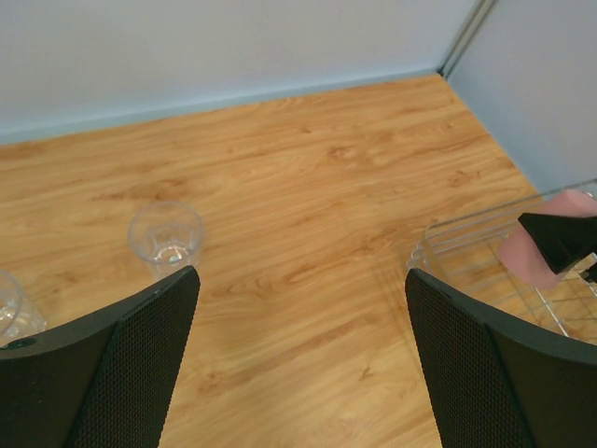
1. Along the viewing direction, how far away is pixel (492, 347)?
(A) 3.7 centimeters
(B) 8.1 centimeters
B
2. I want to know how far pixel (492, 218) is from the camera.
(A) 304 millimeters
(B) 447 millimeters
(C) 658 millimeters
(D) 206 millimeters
C
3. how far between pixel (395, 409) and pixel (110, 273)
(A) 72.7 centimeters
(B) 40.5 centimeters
B
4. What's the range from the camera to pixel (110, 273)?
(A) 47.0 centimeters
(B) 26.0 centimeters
A
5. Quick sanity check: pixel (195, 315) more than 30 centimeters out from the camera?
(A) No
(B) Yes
B
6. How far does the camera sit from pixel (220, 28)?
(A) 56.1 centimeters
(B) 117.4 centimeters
A
